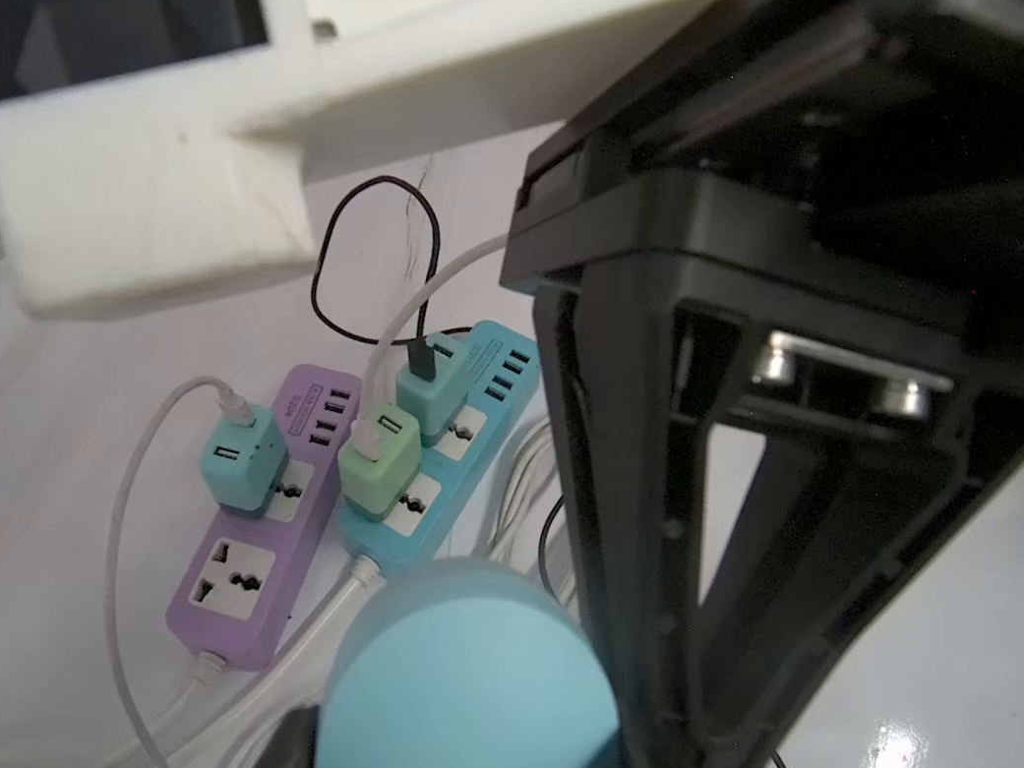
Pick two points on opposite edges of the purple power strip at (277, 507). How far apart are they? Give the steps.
Actual size ≈ 15.8 cm
Endpoints: (212, 651), (339, 371)
Size in the image = √((339 - 212)² + (651 - 371)²) = 307 px
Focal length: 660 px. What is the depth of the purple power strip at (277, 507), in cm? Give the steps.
Depth = focal length · actual size / size in the image = 660 · 15.8 / 307 = 34.0 cm
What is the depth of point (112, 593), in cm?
35.1
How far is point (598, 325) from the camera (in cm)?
9.0
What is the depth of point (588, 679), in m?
0.082
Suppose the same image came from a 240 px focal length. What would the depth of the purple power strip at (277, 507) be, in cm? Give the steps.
Depth = focal length · actual size / size in the image = 240 · 15.8 / 307 = 12.4 cm
